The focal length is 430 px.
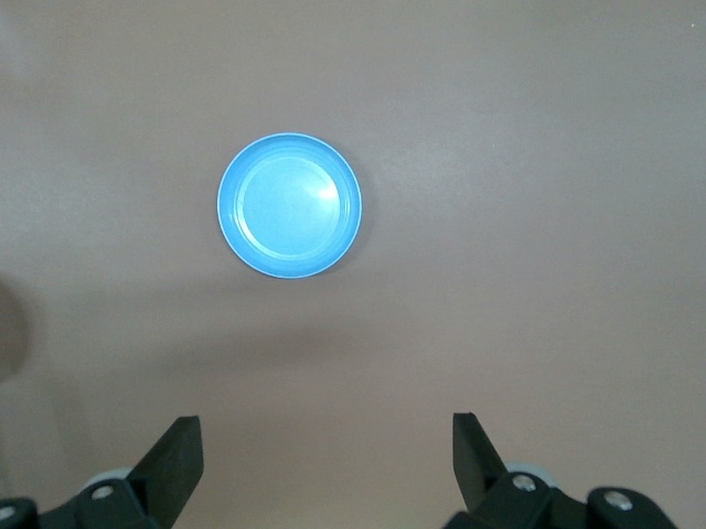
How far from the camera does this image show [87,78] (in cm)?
58.3

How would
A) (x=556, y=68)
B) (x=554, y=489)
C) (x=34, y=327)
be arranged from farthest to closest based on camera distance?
(x=34, y=327)
(x=556, y=68)
(x=554, y=489)

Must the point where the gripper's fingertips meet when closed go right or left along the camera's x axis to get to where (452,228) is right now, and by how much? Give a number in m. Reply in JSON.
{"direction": "right", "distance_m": 0.149}

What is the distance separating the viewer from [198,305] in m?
0.618

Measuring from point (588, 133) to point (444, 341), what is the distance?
1.166 feet

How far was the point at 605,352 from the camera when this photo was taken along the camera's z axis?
0.626m

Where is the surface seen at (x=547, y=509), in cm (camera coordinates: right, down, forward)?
(4.4, 5.5, 9.6)

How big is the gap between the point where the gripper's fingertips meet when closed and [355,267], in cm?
45.2

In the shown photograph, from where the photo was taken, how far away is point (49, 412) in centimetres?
63.6

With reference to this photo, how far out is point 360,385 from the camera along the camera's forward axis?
0.631 meters

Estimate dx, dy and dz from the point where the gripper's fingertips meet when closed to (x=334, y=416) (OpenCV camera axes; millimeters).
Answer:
(-20, 164, 472)

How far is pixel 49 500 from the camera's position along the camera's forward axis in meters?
0.650

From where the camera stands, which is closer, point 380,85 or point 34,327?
point 380,85

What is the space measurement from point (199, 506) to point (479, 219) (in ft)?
1.985

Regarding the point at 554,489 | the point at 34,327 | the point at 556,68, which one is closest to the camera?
the point at 554,489

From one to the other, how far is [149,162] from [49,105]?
0.515ft

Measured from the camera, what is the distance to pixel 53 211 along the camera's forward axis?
603 mm

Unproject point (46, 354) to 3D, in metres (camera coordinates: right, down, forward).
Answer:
(-0.458, 0.131, 0.626)

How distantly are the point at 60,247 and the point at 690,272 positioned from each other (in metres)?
0.911

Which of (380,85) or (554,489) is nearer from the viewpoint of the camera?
(554,489)

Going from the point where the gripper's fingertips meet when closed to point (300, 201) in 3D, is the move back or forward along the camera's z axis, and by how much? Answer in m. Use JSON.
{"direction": "forward", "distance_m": 0.430}

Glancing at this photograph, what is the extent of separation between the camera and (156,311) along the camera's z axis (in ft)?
2.031

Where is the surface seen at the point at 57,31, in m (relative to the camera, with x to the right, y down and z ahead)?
(-0.405, -0.320, 0.576)

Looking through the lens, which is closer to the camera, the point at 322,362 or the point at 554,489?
the point at 554,489

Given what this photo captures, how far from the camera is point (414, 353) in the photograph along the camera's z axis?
2.053 ft

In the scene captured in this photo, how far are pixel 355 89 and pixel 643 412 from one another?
2.090ft

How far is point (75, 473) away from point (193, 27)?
679mm
